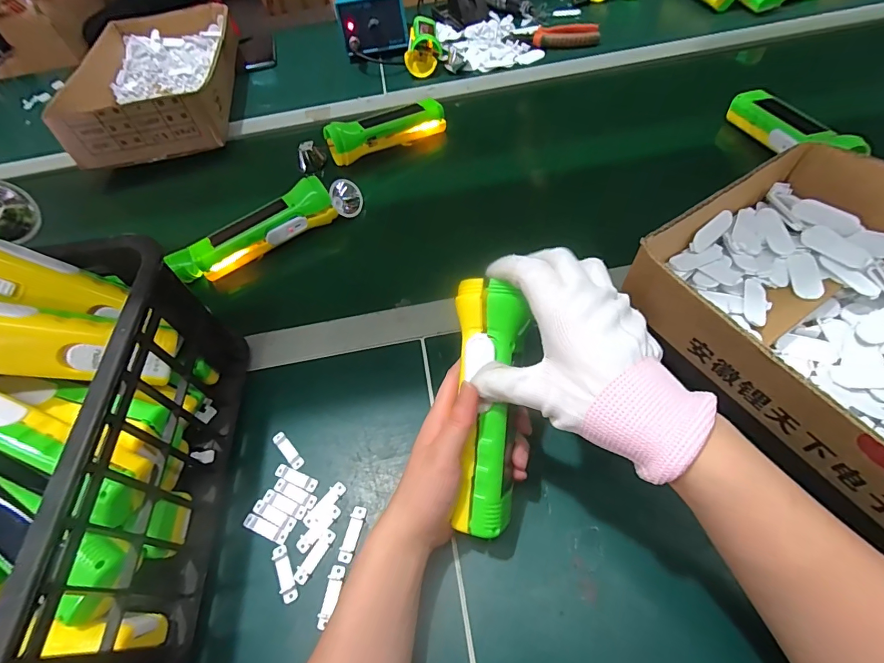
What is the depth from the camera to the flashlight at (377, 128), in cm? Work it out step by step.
Edges: (328, 148), (443, 108)
Actual span across the view ≈ 17.0 cm
Apparent span = √((443 − 328)² + (148 − 108)²) = 122 px
Focal length ≈ 420 px
Distance = focal length × actual span / apparent span = 420 × 17.0 / 122 = 58.5 cm
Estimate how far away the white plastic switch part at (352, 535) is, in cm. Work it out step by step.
Edges: (361, 506), (342, 563)
Actual span across the view ≈ 4.3 cm
Apparent span = √((361 − 342)² + (563 − 506)²) = 60 px
Distance = focal length × actual span / apparent span = 420 × 4.3 / 60 = 30.1 cm
